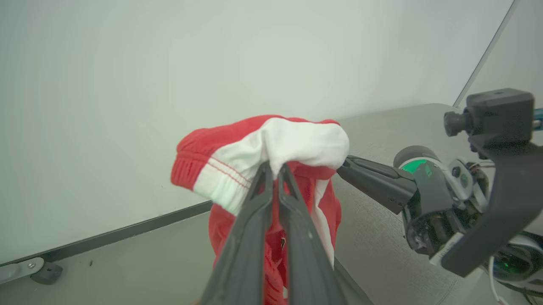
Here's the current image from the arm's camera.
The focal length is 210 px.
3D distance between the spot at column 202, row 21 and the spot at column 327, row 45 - 355mm
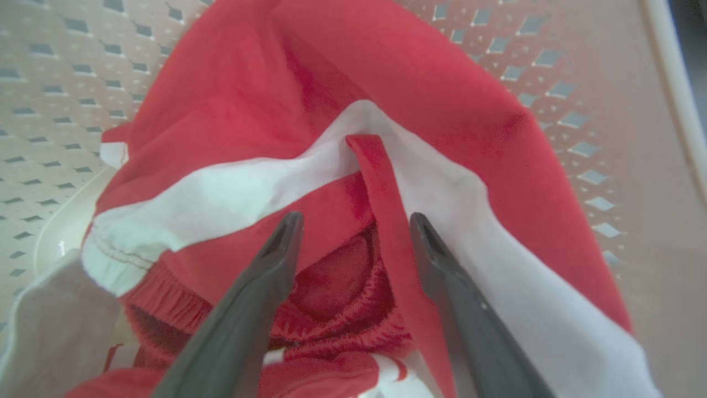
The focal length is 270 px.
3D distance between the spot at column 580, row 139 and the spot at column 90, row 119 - 201mm
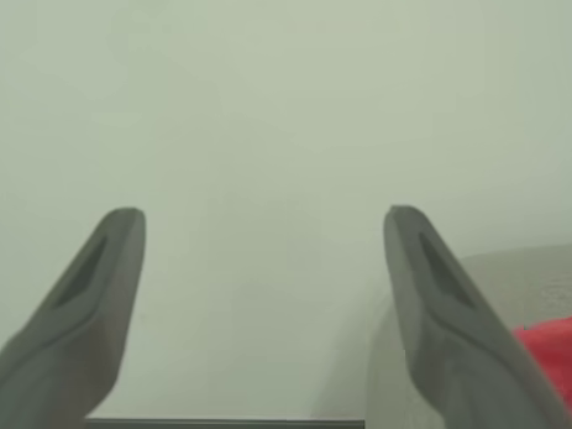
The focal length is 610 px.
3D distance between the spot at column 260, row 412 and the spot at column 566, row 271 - 420mm
